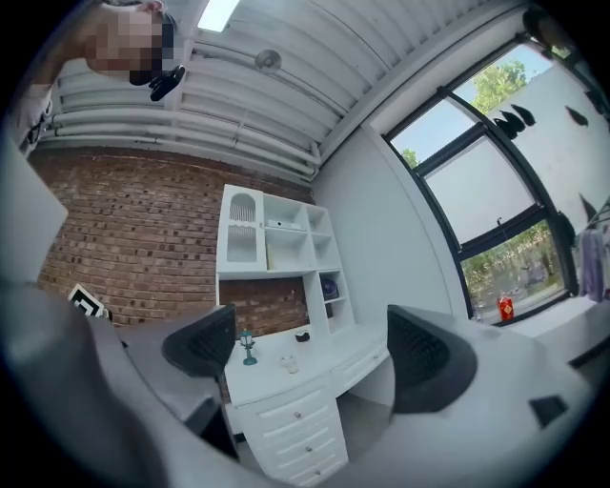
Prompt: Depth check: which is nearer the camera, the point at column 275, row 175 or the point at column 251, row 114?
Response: the point at column 251, row 114

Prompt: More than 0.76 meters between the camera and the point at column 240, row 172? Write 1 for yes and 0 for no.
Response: 1

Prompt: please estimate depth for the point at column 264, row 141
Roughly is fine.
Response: 1.4 meters

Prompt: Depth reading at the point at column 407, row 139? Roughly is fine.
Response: 1.3 meters

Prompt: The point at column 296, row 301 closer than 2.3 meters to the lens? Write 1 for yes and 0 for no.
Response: 1

